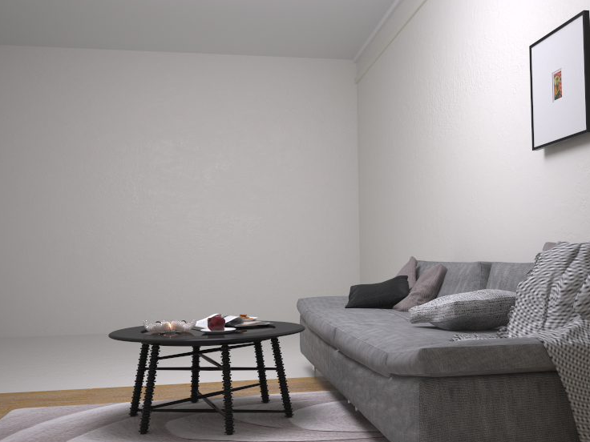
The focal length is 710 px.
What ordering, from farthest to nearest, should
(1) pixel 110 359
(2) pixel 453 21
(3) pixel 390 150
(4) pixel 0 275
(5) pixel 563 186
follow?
(4) pixel 0 275 → (3) pixel 390 150 → (1) pixel 110 359 → (2) pixel 453 21 → (5) pixel 563 186

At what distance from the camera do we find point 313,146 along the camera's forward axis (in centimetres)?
853

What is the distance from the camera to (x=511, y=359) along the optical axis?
219 centimetres

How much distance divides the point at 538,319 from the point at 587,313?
28 cm

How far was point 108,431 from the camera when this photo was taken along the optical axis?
10.8ft

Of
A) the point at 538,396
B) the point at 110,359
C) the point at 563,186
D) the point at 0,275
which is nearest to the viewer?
the point at 538,396

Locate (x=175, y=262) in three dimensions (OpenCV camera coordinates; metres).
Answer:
(-1.35, 0.47, 8.27)

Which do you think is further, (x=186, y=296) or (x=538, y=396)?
(x=186, y=296)

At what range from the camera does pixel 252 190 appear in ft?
27.6

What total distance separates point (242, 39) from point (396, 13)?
1.90 m

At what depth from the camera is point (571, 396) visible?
218 centimetres

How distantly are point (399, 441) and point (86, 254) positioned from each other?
6.35 meters

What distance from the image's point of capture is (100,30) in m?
7.64

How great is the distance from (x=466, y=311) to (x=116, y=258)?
19.4ft

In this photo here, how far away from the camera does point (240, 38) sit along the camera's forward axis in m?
7.86

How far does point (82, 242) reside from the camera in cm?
815

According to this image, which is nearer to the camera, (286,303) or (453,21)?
(453,21)

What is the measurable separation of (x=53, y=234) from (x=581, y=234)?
20.5 ft

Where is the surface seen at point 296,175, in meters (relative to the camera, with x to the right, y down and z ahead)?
(0.02, -0.54, 8.49)

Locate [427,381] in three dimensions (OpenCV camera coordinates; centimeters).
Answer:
(42, 51, 221)

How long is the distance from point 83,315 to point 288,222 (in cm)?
251

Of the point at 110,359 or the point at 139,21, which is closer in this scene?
the point at 110,359

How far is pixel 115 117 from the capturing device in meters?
8.28
